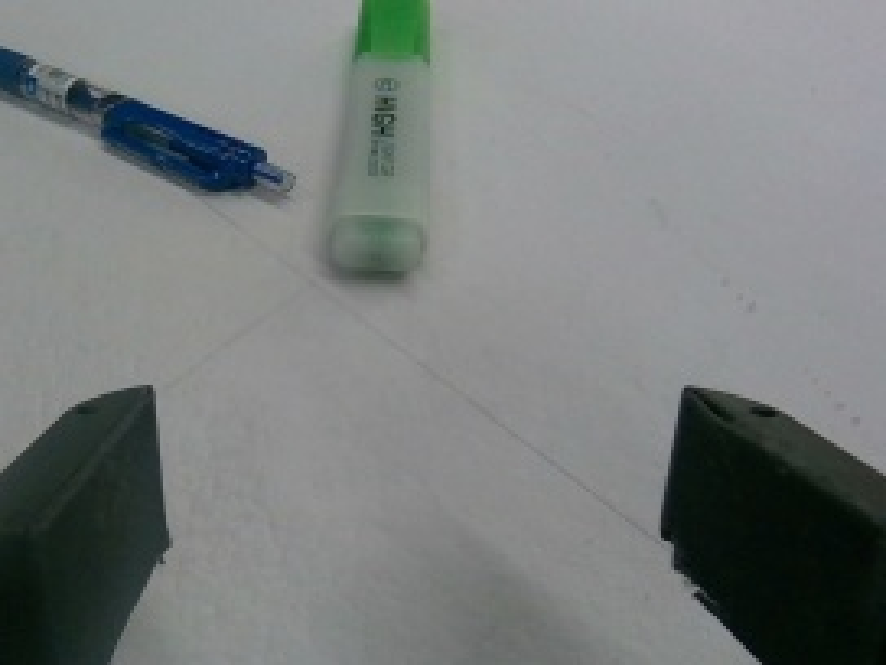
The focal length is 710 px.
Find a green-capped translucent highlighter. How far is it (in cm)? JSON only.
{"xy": [379, 229], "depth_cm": 16.8}
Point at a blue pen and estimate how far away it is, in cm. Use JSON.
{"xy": [200, 154], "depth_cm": 19.3}
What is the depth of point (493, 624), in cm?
13.0
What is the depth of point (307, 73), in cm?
22.9
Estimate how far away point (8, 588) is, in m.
0.066
